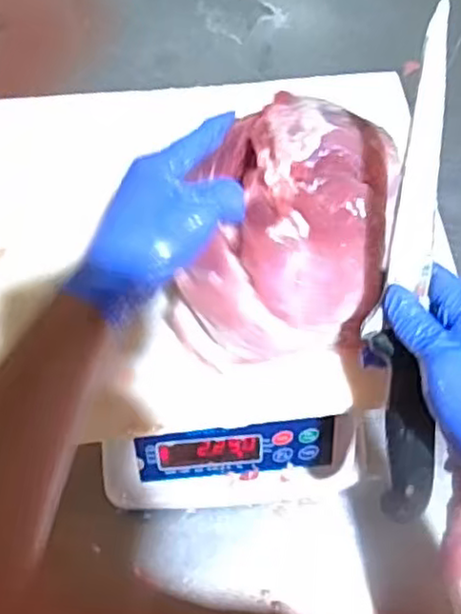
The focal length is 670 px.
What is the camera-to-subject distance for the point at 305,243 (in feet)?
1.342

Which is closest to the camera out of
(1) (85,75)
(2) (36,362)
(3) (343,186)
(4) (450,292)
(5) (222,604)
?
(2) (36,362)

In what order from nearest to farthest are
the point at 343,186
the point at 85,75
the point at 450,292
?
the point at 450,292, the point at 343,186, the point at 85,75

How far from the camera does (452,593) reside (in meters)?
0.583

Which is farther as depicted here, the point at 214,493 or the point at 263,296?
the point at 214,493

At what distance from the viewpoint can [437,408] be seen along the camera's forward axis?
1.200ft

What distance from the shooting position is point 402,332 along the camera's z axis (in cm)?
38.4

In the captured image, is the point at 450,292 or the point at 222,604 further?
the point at 222,604

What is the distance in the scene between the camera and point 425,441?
414 millimetres

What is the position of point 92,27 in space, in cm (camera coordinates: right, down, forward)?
(-17.6, -35.9, 87.6)

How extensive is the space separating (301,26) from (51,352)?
67.2 centimetres

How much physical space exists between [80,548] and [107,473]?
0.082m

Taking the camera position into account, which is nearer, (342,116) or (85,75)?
(342,116)

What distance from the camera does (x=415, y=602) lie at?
0.584 m

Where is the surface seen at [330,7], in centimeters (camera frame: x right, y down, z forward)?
(13.2, -39.6, 89.4)

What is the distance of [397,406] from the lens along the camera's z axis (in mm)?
414

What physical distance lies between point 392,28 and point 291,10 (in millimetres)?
133

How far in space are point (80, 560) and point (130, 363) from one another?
229 millimetres

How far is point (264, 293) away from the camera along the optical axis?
41.8 cm

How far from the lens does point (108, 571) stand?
1.953 ft

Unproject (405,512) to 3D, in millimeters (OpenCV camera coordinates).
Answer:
(114, 135, 435)

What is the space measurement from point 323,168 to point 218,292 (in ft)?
0.345
